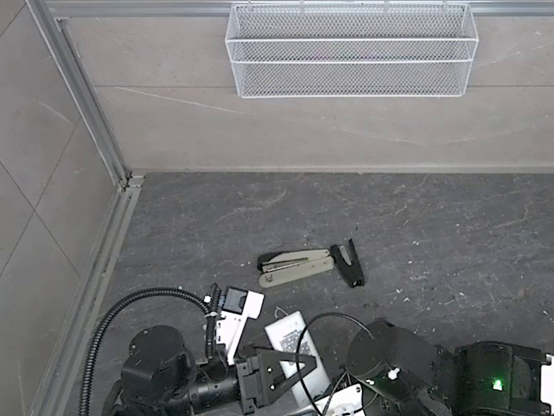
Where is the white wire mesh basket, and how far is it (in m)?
(422, 55), 0.899 m
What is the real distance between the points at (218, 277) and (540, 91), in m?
0.785
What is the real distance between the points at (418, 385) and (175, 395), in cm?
27.9
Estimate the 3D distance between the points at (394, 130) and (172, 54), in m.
0.499
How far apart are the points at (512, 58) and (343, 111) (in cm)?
36.7
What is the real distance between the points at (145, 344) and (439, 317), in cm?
59.0
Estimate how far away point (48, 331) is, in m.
0.982
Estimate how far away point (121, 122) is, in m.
1.154
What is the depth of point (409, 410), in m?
0.511
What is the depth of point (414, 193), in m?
1.192
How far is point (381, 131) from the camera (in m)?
1.176
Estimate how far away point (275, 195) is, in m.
1.191
